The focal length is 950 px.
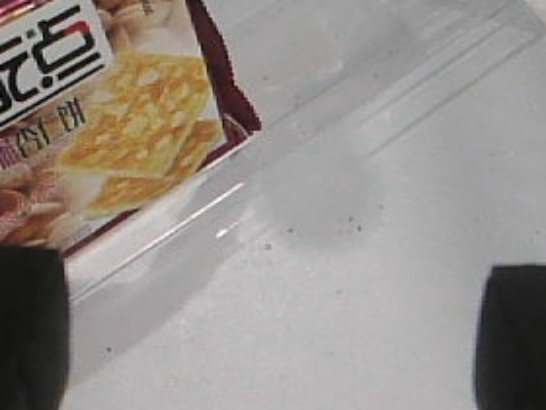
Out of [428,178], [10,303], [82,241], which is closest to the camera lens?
[10,303]

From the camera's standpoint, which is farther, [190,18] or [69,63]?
[190,18]

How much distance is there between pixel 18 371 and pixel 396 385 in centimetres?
30.3

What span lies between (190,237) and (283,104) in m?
0.082

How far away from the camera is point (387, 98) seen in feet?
1.493

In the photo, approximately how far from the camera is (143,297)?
0.404 meters

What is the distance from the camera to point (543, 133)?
44.5 cm

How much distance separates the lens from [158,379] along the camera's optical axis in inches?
15.26

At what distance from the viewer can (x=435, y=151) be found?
44.0 centimetres

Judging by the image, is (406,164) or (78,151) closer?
(78,151)

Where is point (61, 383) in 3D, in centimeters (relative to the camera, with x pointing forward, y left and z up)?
(11.9, 2.5, -2.1)

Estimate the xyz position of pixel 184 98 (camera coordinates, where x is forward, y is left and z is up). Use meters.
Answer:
(0.382, 0.036, 0.043)

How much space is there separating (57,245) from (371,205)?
5.36 inches

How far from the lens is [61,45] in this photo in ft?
1.090

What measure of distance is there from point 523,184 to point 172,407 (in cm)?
18.1

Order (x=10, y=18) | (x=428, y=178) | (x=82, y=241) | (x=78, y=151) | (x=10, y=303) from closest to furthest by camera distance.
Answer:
(x=10, y=303) → (x=10, y=18) → (x=78, y=151) → (x=82, y=241) → (x=428, y=178)

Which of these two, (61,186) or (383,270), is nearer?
(61,186)

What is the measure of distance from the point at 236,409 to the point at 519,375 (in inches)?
11.52

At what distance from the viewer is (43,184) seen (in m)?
0.361

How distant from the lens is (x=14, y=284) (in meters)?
0.109

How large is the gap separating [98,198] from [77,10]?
84 mm

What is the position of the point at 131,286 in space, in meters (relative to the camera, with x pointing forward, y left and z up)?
(0.406, 0.059, -0.033)

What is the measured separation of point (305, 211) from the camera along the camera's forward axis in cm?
42.4
